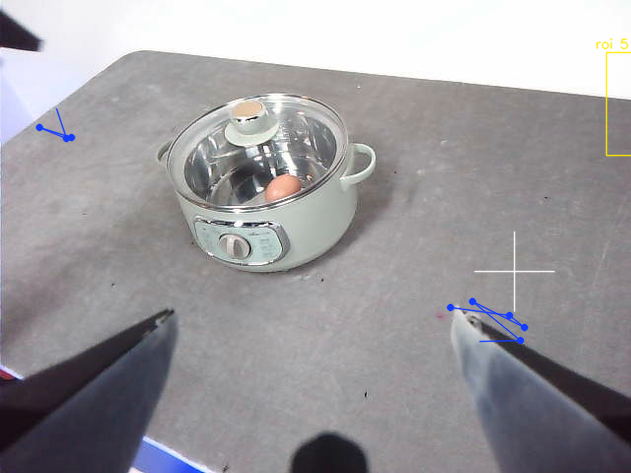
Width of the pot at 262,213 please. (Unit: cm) 23.9 centimeters
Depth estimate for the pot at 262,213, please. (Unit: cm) 50.3 centimeters
